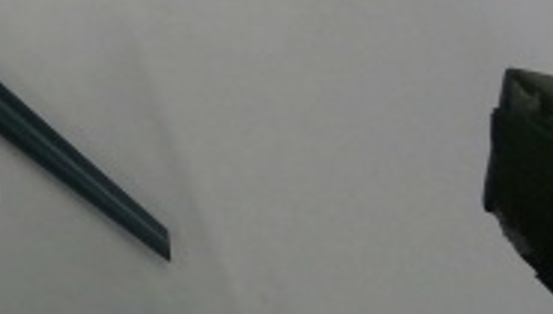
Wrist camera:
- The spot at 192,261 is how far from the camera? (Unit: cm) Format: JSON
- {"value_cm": 18.8}
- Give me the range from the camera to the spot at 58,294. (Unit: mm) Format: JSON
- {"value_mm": 176}
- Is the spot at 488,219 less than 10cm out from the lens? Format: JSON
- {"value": false}
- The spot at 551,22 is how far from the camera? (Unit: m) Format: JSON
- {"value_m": 0.242}
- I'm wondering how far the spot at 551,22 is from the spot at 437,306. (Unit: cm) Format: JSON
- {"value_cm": 11.0}
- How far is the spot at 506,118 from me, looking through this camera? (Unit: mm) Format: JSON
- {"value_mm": 95}
